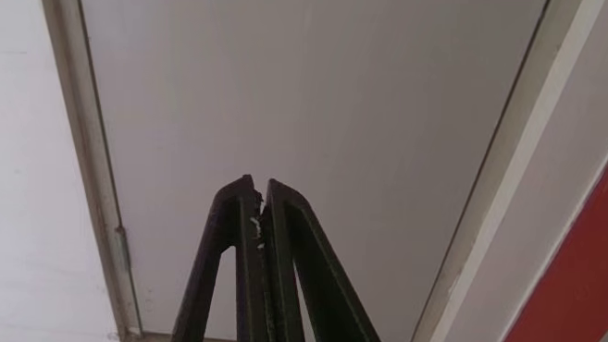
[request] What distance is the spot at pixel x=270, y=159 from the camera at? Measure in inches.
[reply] 32.6
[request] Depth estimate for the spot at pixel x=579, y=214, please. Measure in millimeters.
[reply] 827
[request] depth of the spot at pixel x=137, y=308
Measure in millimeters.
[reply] 1067
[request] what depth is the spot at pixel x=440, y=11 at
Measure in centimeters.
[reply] 69.3
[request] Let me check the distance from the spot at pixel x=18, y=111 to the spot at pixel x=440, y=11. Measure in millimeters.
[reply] 517
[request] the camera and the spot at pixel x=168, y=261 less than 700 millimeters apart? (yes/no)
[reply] no
